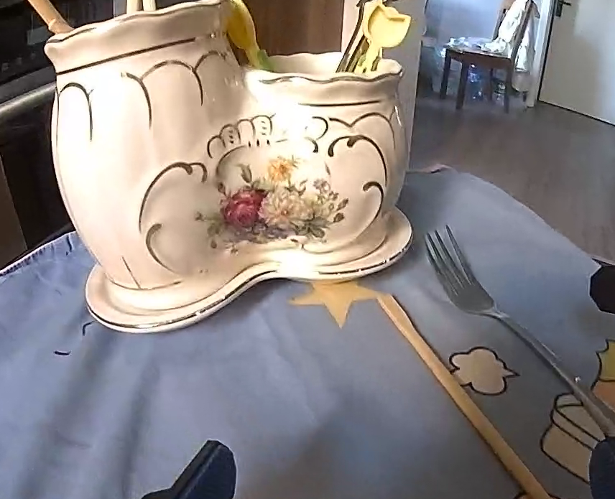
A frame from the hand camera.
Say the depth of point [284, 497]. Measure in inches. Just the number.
5.4
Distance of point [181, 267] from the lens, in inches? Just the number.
7.6
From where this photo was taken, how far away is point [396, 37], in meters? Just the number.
0.219
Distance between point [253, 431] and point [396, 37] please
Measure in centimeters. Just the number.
20.6
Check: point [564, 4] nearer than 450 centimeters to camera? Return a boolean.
true
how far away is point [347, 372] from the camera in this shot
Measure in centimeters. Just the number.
19.0
